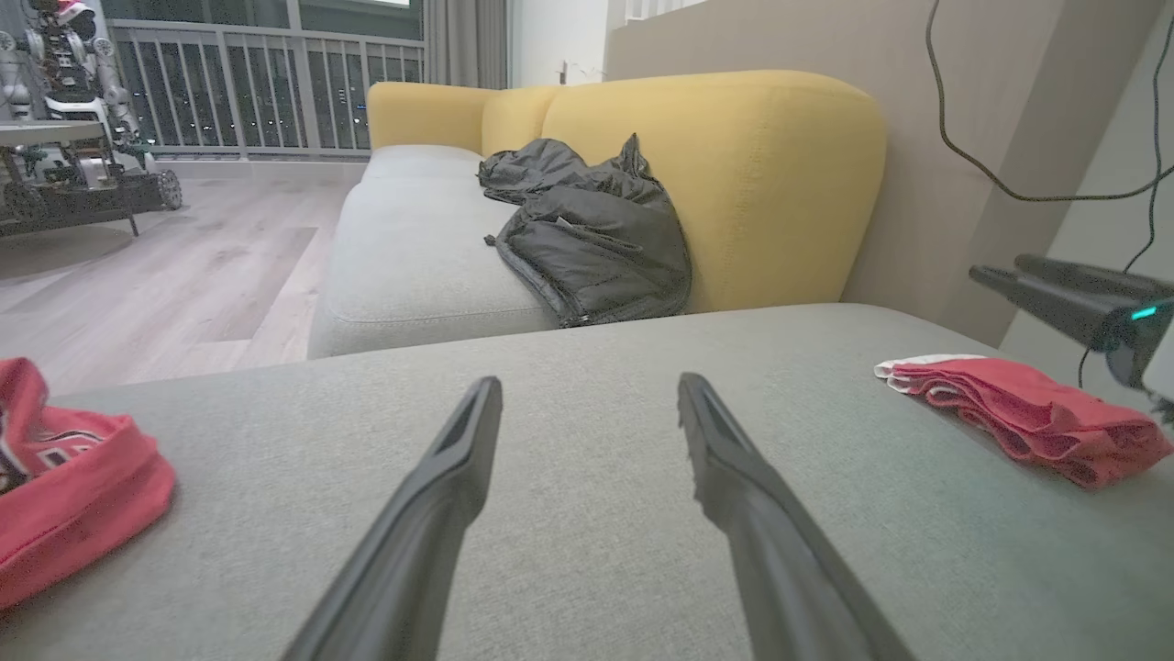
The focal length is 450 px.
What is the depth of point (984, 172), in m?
0.614
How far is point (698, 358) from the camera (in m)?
0.431
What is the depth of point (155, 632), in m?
0.181
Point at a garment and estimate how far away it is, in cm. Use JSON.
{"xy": [589, 241], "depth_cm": 66.1}
